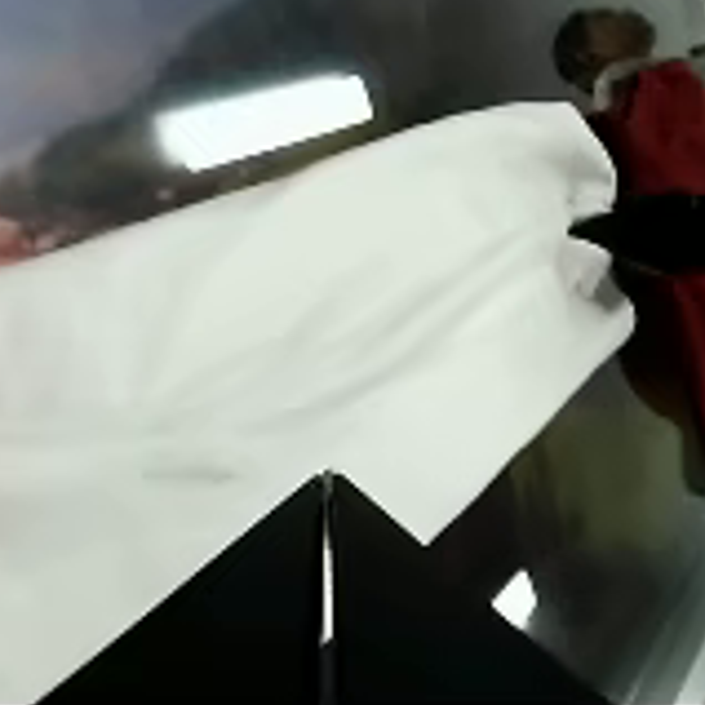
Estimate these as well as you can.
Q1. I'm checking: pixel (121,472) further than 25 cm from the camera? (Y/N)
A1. Y

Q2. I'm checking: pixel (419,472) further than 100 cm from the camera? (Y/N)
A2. N

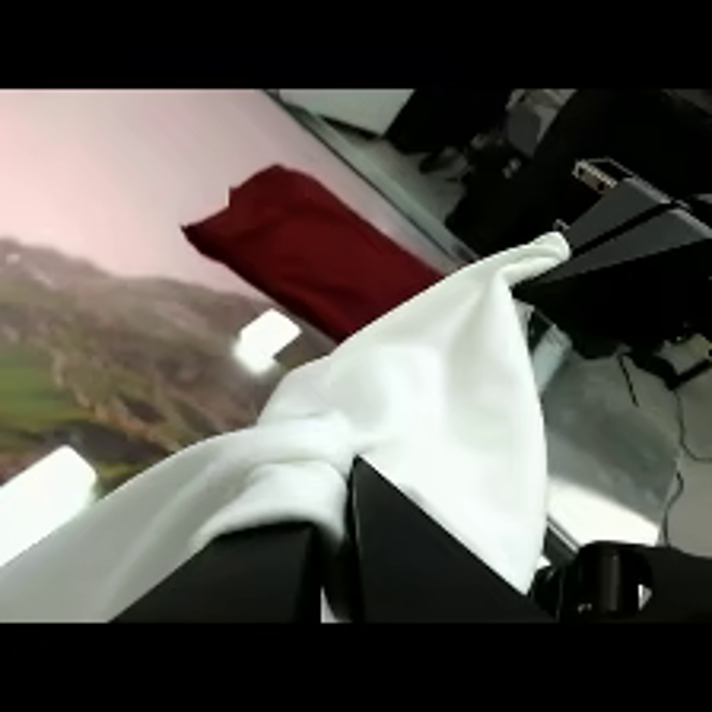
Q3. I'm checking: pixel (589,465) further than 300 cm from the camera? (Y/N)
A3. N

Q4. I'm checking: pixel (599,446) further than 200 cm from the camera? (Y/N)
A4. N

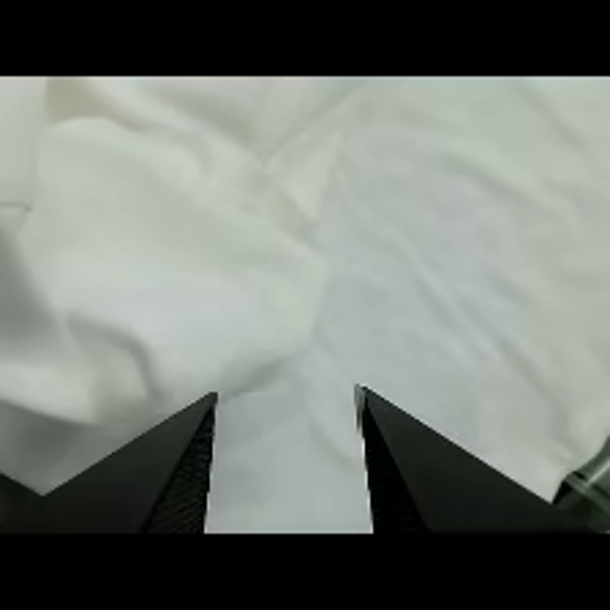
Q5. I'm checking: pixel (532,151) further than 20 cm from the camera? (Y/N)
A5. Y

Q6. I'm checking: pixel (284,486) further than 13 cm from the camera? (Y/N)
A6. Y

